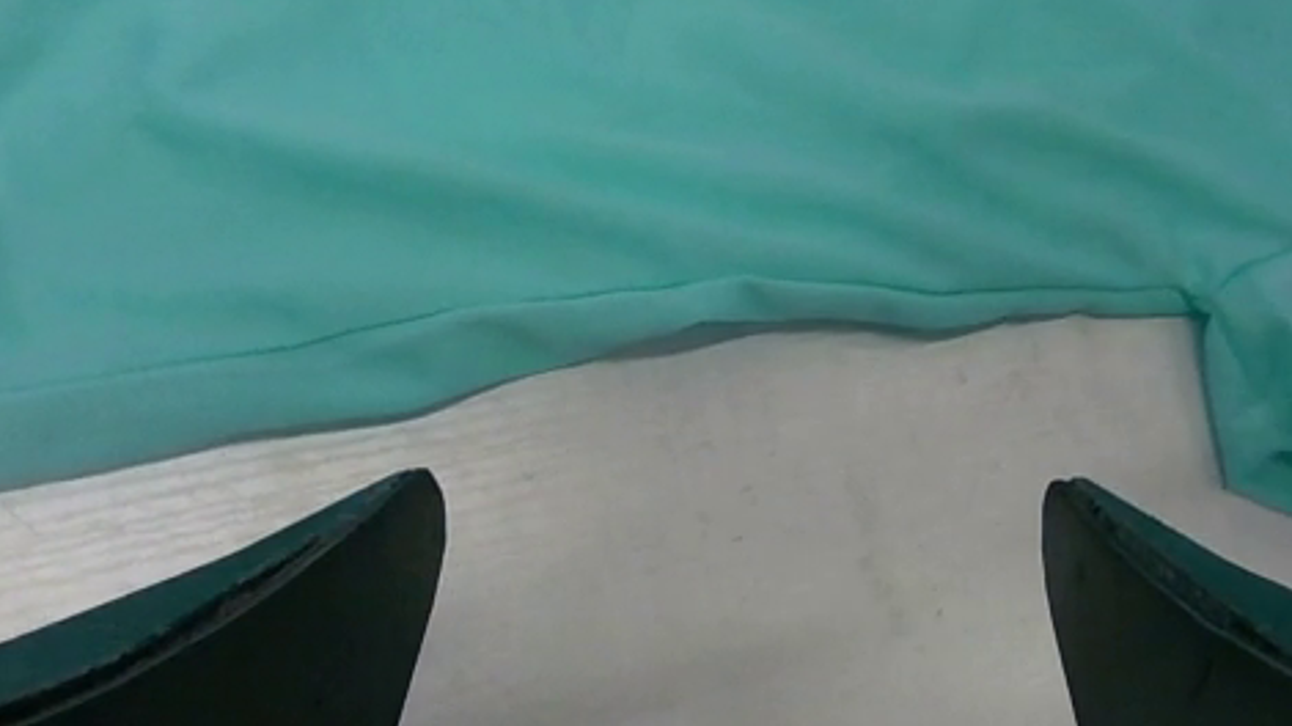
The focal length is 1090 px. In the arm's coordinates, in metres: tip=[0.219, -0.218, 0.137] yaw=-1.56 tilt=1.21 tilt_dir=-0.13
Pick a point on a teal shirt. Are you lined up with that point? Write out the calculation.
Teal shirt: at (386, 56)
Going straight down, the gripper lands at: (575, 578)
Gap right in the picture ≈ -0.059 m
Gap up in the picture ≈ 0.125 m
Picture right, in the arm's axes = (cos(yaw), sin(yaw)) = (cos(-1.56), sin(-1.56)) = (0.011, -1.000)
Picture up, in the arm's axes = (-sin(yaw), cos(yaw)) = (1.000, 0.011)
Move = gap right * picture right + gap up * picture up = -0.059 * (0.011, -1.000) + 0.125 * (1.000, 0.011) = (0.124, 0.060) m
Goal = tip + move = (0.219, -0.218) + (0.124, 0.060) = (0.343, -0.158) m
Length of the move = sqrt(0.124^2 + 0.060^2) = 0.138 m
Lined up (within 0.02 m)? 0.138 >= 0.02, so no
